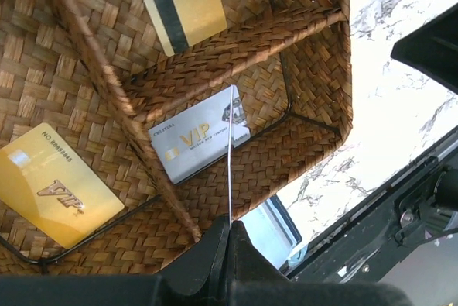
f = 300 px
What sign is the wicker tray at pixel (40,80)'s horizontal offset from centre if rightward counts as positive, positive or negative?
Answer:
negative
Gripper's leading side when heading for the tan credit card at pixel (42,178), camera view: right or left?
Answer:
left
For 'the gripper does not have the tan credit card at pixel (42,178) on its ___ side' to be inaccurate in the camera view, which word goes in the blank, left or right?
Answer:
left
